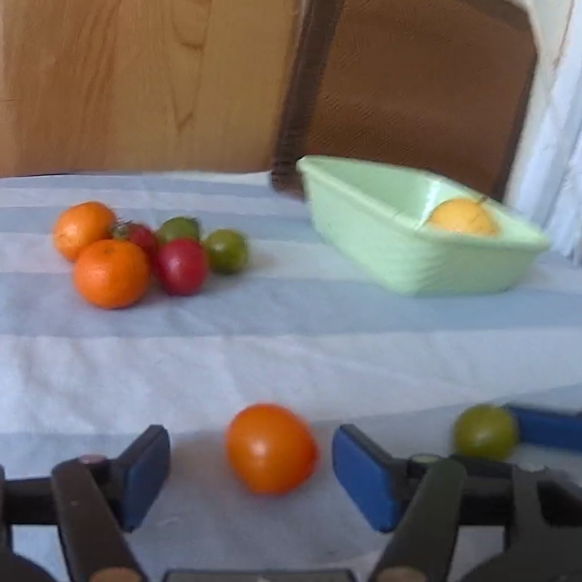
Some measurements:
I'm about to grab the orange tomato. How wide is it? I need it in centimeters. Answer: 2.9 cm
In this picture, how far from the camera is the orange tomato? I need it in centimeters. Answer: 14.7 cm
